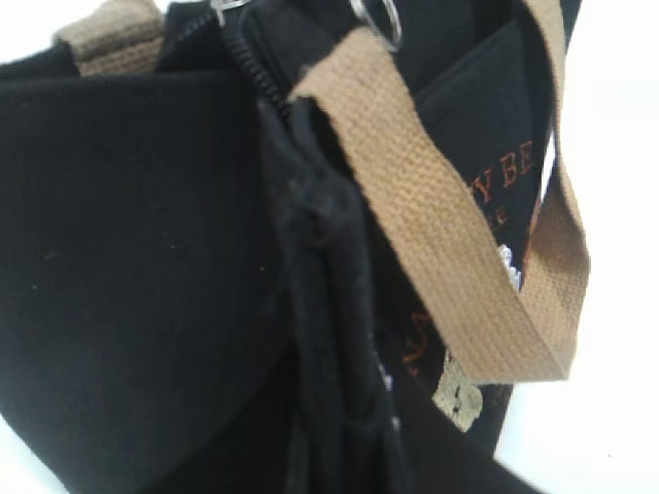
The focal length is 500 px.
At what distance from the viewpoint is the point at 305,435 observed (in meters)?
0.07

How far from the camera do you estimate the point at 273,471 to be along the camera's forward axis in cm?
6.5

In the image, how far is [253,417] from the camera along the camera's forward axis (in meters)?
0.08

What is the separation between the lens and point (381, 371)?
0.09 metres

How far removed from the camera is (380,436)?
0.07 meters

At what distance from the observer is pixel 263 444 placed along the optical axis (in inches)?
2.86

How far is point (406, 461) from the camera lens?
68 mm
